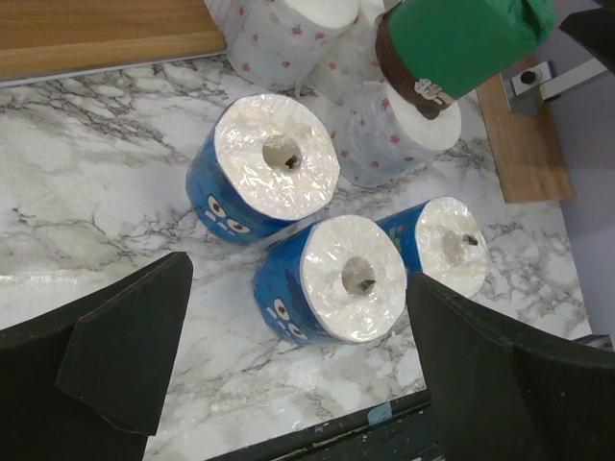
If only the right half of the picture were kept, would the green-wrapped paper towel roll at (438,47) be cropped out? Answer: No.
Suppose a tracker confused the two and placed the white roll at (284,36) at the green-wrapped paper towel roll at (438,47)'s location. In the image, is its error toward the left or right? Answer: Right.
